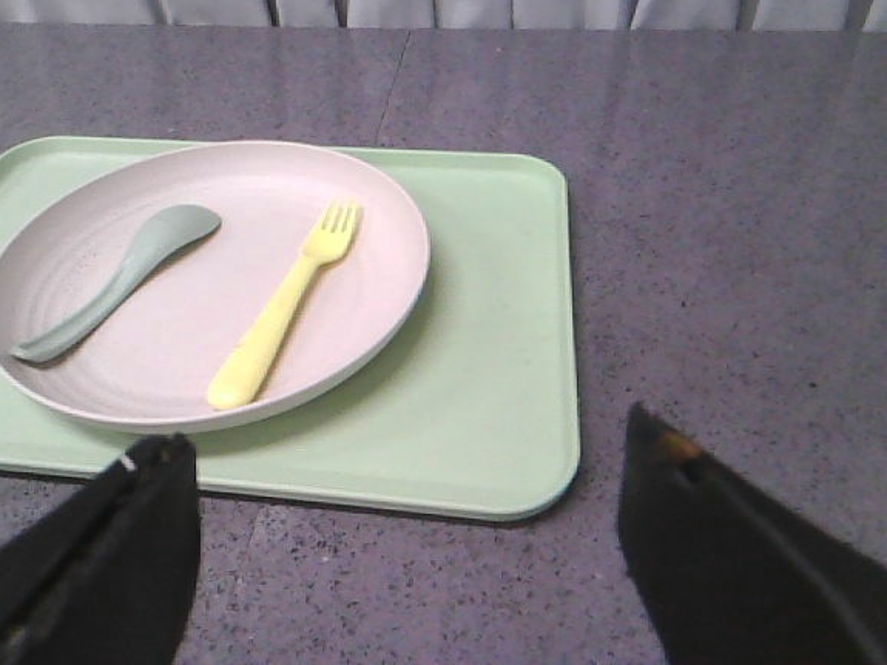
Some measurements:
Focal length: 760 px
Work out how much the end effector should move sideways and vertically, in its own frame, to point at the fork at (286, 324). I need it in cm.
5.6 cm left; 8.4 cm down
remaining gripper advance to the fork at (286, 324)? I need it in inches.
Around 9.8 in
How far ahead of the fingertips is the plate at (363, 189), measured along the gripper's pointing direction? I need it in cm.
Around 33.7 cm
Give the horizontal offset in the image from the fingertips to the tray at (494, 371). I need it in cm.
4.5 cm right
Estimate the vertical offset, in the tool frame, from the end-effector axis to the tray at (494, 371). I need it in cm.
9.6 cm down
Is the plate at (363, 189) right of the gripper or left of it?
Left
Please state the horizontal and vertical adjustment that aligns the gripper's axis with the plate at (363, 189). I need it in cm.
2.0 cm left; 3.7 cm down
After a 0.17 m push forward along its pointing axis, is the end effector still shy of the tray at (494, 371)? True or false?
True
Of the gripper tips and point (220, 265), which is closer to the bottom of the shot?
The gripper tips
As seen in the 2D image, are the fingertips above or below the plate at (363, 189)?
Below
